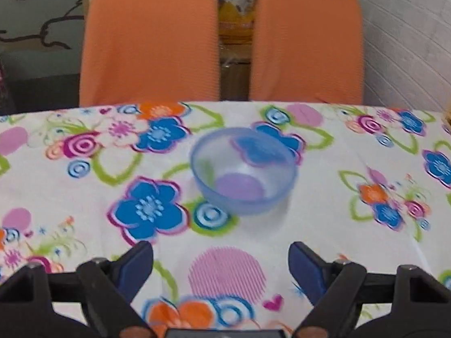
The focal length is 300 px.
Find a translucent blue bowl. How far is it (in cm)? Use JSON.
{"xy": [243, 171], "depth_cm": 33.1}
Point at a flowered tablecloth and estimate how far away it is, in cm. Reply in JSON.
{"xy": [54, 195], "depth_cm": 27.8}
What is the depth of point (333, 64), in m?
0.836
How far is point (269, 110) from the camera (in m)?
0.421
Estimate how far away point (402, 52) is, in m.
0.813
